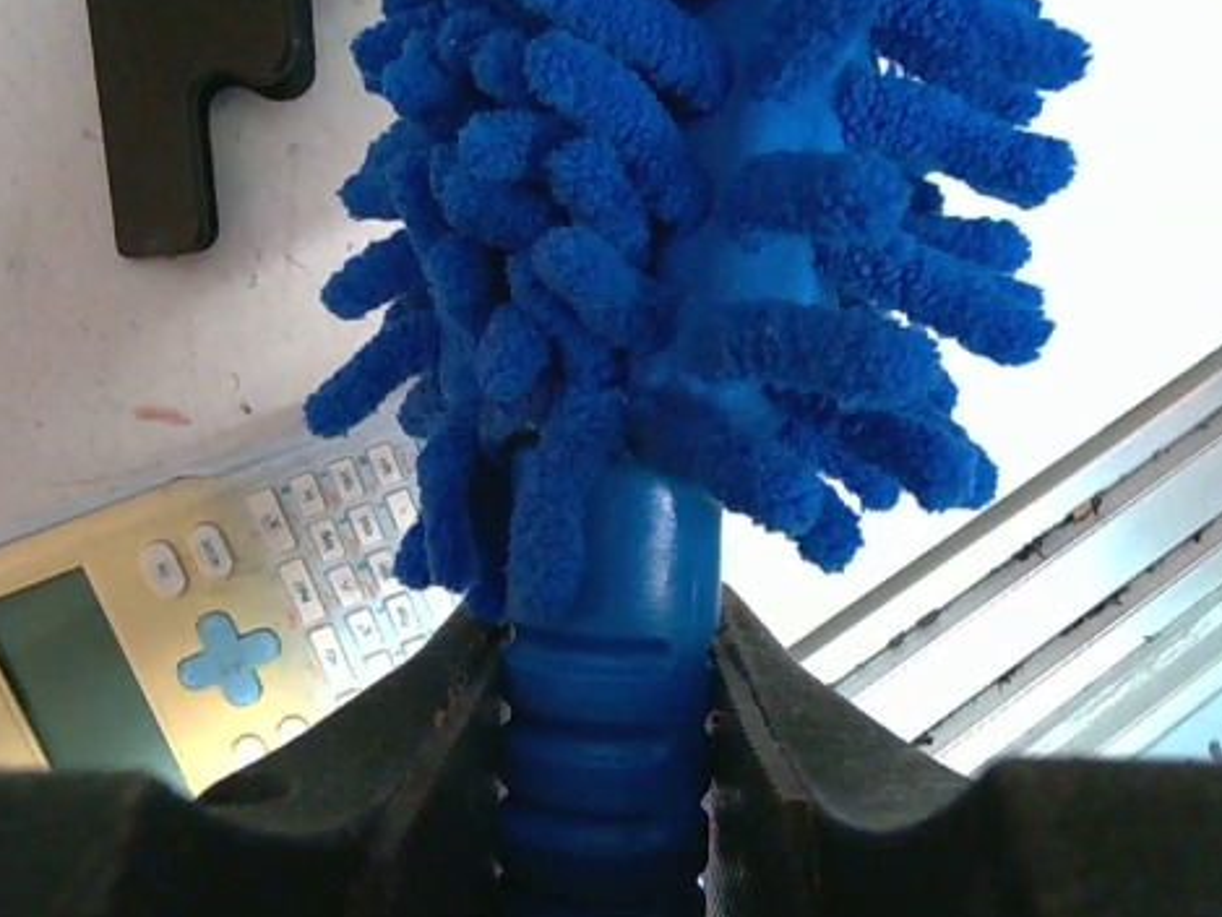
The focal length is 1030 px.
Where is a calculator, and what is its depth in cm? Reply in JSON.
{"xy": [173, 631], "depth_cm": 21.5}
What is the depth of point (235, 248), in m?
0.22
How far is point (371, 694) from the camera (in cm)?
10.0
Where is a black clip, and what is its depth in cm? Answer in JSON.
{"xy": [201, 1], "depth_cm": 20.4}
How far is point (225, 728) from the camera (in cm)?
22.0
